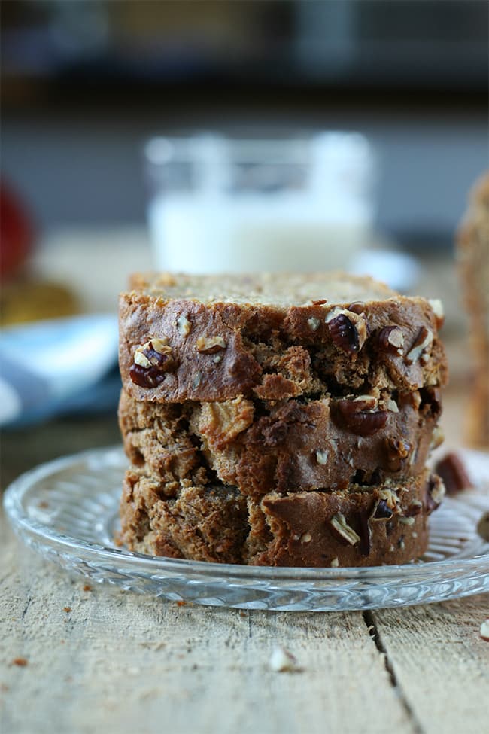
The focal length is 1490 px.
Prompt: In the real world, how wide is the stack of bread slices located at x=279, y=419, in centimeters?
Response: 9.7

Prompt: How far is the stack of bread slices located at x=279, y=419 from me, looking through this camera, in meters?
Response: 0.439

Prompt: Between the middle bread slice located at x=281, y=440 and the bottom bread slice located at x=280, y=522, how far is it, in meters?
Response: 0.025

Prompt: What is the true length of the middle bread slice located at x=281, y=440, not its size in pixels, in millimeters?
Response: 93

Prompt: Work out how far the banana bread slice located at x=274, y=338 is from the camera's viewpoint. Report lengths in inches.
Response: 17.4

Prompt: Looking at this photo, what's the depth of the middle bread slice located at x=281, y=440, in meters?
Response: 0.439

